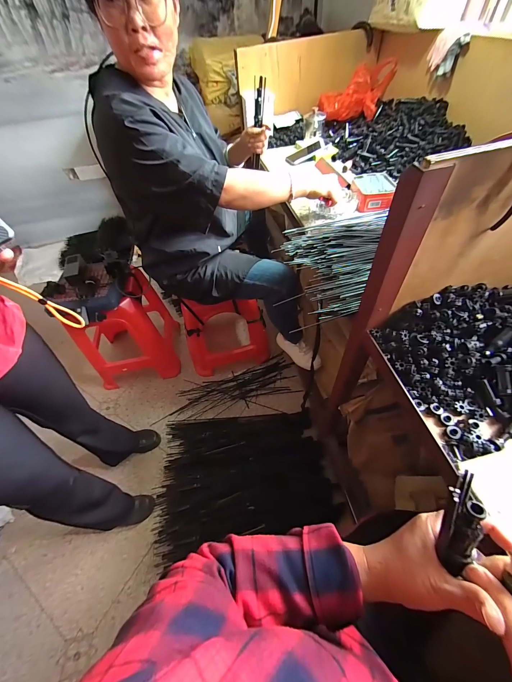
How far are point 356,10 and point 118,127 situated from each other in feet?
7.083

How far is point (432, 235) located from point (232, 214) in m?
0.719

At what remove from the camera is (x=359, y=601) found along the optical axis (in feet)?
0.843

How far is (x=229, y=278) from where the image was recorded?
2.893 feet

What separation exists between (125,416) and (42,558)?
57.2cm

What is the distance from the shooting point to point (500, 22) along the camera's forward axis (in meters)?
0.891

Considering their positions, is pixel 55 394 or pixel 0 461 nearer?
pixel 0 461

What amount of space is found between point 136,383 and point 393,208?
56.47 inches

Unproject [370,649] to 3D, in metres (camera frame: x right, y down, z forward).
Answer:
(0.139, 0.377, 0.328)

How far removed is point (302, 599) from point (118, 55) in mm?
998

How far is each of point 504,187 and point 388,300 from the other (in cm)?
19.2

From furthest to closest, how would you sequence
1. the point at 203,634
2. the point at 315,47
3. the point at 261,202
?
the point at 315,47 > the point at 261,202 > the point at 203,634

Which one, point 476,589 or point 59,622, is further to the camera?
point 59,622

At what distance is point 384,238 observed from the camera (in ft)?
1.247

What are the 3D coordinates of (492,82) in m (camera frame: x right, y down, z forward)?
(0.712, -0.781, 0.809)

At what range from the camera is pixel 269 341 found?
4.769ft

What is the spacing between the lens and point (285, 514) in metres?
1.000

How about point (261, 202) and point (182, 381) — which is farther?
point (182, 381)

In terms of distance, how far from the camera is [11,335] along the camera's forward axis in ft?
1.657

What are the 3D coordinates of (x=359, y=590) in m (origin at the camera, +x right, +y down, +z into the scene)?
(0.100, 0.241, 0.259)

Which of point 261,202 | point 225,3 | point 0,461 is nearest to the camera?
point 0,461

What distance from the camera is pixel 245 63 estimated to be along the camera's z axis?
111.1 centimetres

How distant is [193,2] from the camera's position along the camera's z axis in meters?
1.652
